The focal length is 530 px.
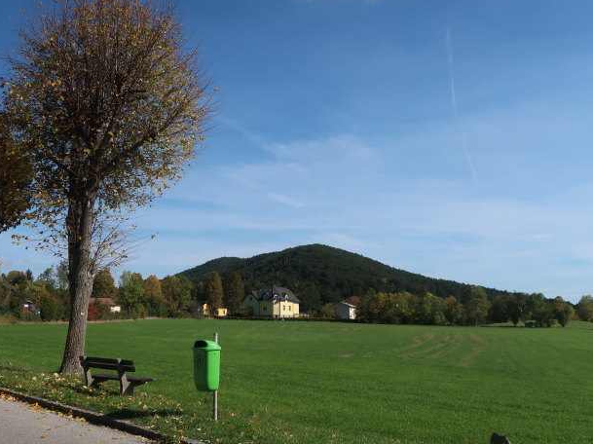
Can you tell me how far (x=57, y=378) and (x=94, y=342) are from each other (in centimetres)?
3206

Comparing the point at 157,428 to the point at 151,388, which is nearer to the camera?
the point at 157,428

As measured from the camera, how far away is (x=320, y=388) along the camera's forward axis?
20.1 m

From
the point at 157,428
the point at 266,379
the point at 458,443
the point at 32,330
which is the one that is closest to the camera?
the point at 157,428

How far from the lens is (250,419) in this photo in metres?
10.1

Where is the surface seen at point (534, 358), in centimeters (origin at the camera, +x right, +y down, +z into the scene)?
(1838, 1059, 4089)

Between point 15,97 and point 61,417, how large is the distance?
10121mm

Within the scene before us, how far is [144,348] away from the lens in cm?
3872

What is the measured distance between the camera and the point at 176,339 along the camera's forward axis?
51.5 metres

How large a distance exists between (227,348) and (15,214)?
25.9 m

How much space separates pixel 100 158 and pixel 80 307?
4.67m

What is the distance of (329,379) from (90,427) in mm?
15367

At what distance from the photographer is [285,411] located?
13.8m

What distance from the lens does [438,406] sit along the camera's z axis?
16910mm

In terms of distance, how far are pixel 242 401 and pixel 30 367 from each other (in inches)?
347

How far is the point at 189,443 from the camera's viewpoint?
25.7 feet

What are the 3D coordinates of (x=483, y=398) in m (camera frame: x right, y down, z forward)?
(6.92, 6.55, 19.54)

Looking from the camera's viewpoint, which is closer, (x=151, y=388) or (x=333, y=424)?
(x=333, y=424)

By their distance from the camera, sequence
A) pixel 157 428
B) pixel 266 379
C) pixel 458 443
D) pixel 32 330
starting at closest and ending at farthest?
pixel 157 428 < pixel 458 443 < pixel 266 379 < pixel 32 330

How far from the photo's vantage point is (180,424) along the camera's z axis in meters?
8.86

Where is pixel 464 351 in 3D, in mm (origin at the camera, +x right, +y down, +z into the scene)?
(15118, 11588, 47383)

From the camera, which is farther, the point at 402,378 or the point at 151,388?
the point at 402,378

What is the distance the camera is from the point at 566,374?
30768 millimetres
